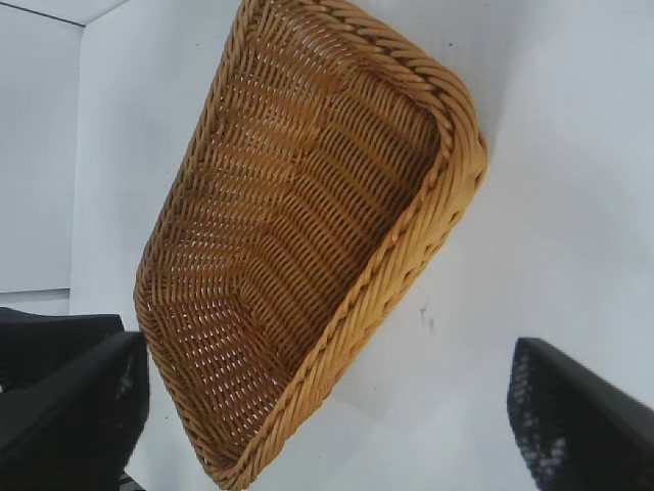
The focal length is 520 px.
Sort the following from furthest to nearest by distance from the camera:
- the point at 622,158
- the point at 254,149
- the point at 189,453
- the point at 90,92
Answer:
the point at 90,92 > the point at 189,453 > the point at 254,149 > the point at 622,158

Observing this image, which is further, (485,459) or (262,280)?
(262,280)

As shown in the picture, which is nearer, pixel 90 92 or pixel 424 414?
pixel 424 414

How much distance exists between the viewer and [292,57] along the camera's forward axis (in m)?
0.34

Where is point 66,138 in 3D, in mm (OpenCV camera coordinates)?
(-347, -121, 671)

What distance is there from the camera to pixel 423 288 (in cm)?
31.6

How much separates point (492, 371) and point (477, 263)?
0.06m

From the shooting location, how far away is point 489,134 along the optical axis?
29.2 centimetres

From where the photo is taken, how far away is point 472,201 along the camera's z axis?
0.969 feet

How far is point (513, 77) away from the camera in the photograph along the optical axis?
0.28 metres

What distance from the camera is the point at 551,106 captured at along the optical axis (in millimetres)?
271

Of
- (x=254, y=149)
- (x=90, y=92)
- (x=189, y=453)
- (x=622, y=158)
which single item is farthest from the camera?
(x=90, y=92)

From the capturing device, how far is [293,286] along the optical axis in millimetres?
384

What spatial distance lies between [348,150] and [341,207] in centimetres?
3.8

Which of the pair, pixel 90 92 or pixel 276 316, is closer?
pixel 276 316

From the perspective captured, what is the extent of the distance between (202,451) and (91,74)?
1.653 feet

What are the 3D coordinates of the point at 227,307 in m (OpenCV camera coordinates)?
(-0.088, 0.058, 0.413)

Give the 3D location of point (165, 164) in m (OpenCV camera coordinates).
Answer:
(-0.175, -0.070, 0.526)

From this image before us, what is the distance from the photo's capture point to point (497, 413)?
284mm

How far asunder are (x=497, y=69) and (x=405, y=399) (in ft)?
0.65

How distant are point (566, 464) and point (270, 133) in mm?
302

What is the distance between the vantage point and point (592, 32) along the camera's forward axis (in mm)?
258

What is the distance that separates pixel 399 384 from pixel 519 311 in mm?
91
